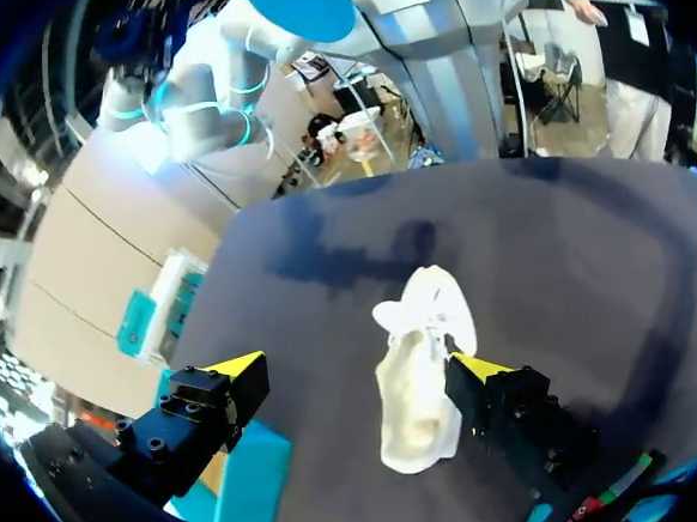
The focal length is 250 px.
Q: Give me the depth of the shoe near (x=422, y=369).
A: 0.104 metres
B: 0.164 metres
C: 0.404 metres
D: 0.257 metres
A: D
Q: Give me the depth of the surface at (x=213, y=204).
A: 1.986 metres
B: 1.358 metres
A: A
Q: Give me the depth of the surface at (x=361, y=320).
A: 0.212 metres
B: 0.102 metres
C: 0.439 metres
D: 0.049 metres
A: C
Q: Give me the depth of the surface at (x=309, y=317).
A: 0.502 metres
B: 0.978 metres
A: A
